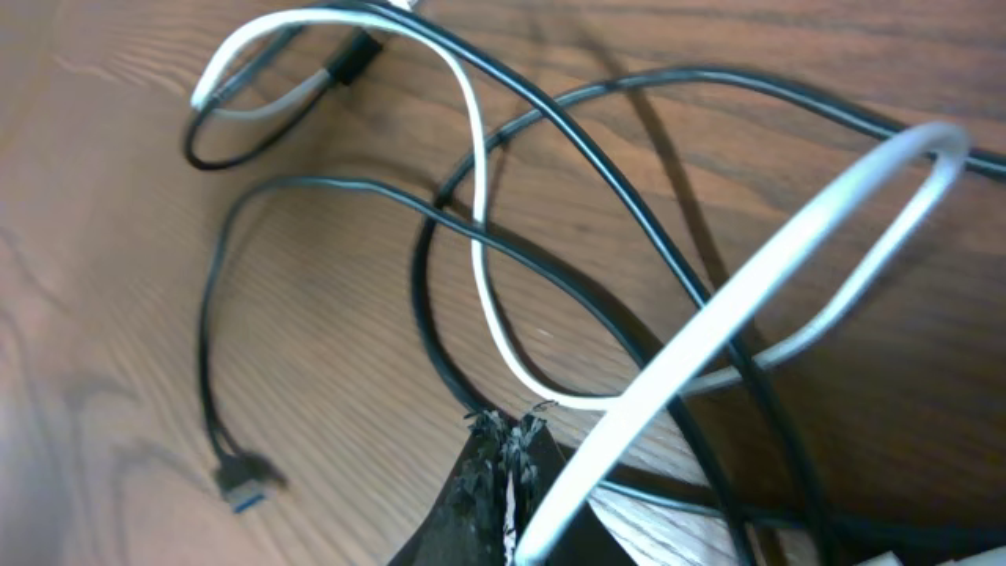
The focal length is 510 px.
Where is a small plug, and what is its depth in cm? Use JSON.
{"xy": [245, 472], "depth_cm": 22.1}
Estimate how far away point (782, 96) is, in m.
0.141
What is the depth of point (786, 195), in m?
0.134
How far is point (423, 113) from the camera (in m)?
0.221
